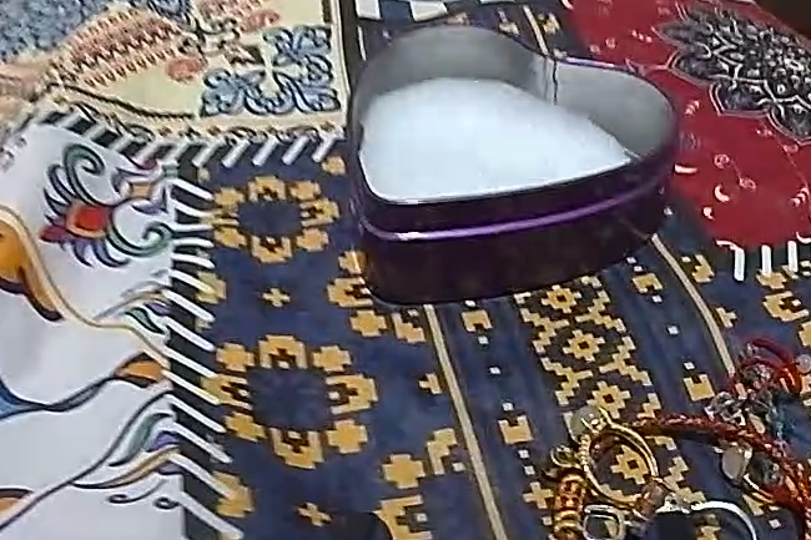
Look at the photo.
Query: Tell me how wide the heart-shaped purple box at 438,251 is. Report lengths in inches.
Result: 3.6in
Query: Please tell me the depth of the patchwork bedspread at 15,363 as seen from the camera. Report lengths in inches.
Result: 6.2in
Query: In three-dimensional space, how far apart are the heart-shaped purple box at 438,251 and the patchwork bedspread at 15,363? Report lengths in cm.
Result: 11.2cm
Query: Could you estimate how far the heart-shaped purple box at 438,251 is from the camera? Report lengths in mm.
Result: 194mm
